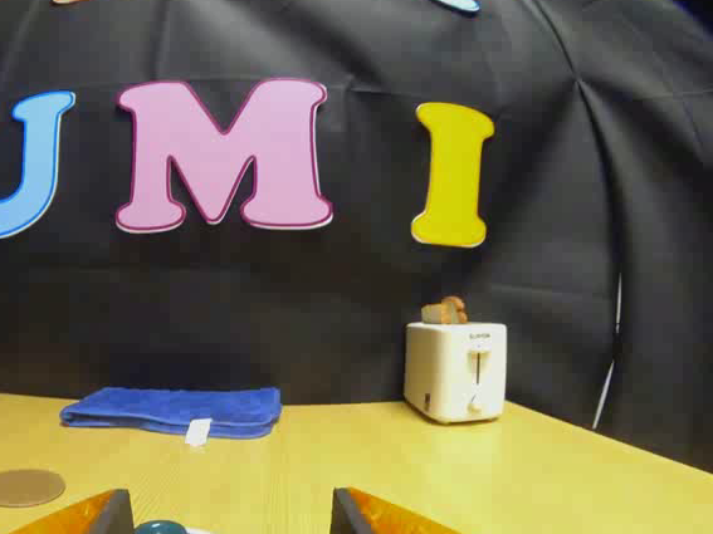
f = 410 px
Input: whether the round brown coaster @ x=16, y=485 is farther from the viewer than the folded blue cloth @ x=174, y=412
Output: no
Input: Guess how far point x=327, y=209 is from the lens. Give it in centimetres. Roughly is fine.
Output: Its depth is about 70 centimetres.
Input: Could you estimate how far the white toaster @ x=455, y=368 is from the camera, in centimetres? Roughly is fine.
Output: It's roughly 58 centimetres from the lens.
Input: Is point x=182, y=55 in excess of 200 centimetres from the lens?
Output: no
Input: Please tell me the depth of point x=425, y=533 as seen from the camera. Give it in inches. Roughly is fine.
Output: Roughly 4 inches.
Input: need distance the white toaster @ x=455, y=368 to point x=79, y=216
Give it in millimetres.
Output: Around 678 millimetres.
